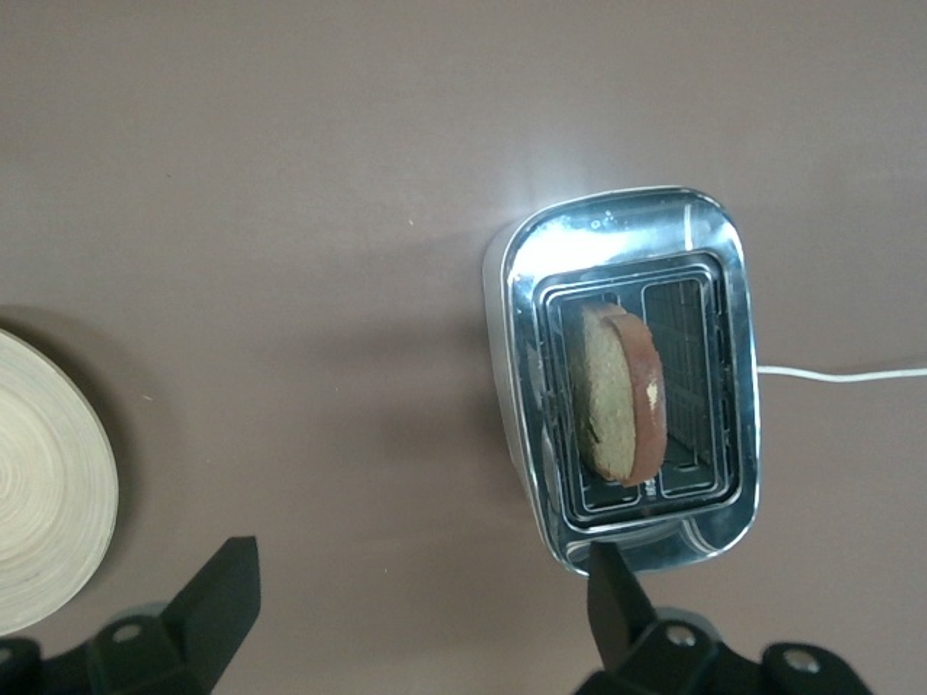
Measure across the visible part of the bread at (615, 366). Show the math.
True size ≈ 10.6 cm
Edges: (608, 304), (628, 483)
Apparent size = √((628 - 608)² + (483 - 304)²) = 180 px
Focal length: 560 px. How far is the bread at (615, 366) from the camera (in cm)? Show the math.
Depth = focal length × true size / apparent size = 560 × 10.6 / 180 = 33.0 cm
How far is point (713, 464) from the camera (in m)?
0.37
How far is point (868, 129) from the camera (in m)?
0.52
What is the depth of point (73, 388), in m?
0.49
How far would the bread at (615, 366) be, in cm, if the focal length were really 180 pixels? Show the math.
Depth = focal length × true size / apparent size = 180 × 10.6 / 180 = 10.6 cm
